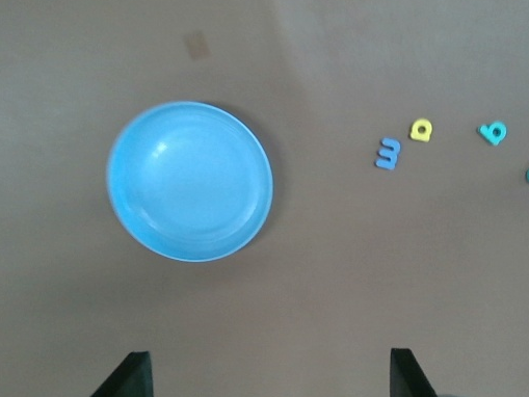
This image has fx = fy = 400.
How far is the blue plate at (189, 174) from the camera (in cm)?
47.6
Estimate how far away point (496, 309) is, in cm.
57.0
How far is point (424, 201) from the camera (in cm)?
52.8
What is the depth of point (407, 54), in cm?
48.2
